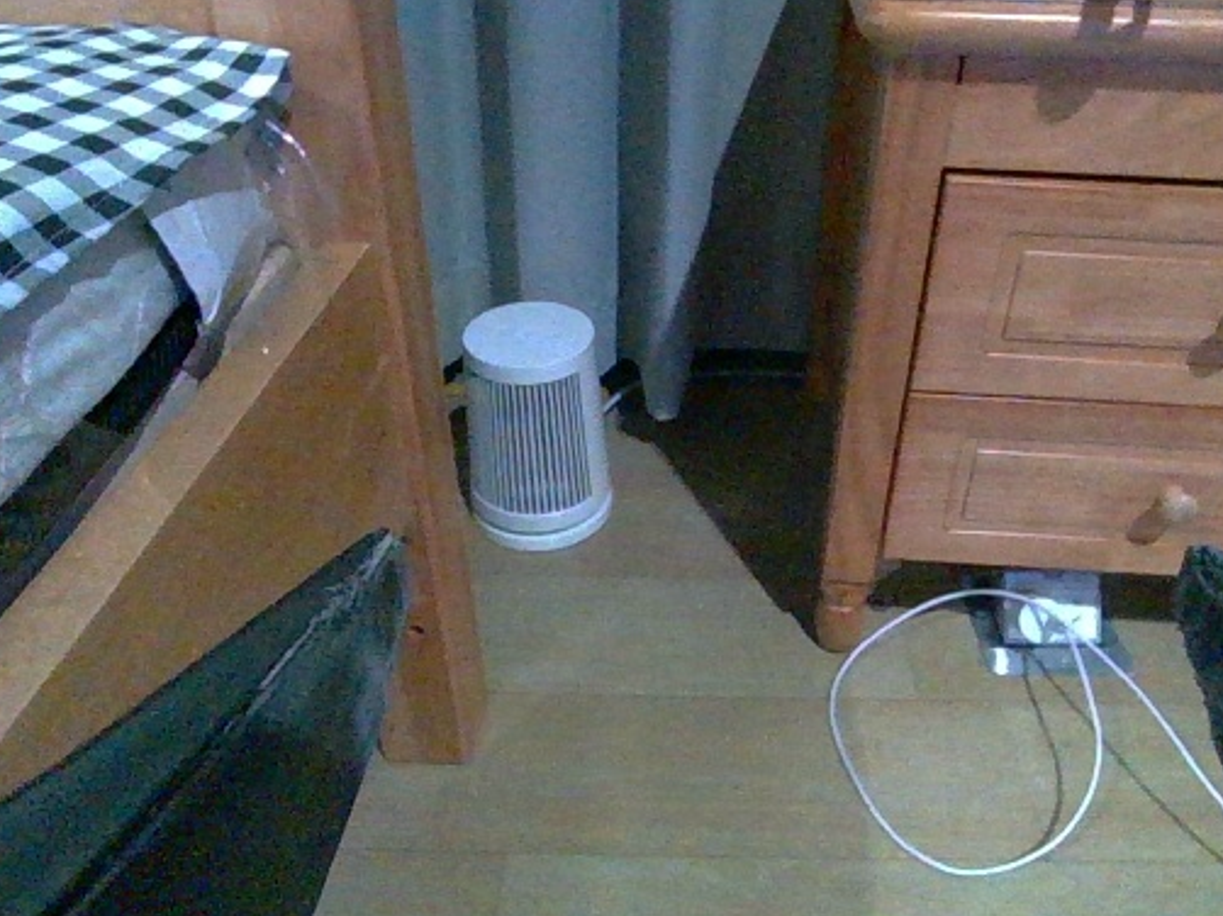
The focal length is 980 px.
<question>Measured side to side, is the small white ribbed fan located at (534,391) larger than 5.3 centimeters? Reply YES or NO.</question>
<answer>YES.</answer>
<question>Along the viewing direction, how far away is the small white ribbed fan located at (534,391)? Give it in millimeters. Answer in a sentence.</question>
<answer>The distance between the lens and the small white ribbed fan located at (534,391) is 793 millimeters.</answer>
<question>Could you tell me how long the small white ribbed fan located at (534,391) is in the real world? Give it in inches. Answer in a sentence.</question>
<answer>Measured end to end, the small white ribbed fan located at (534,391) is approximately 8.6 inches.</answer>
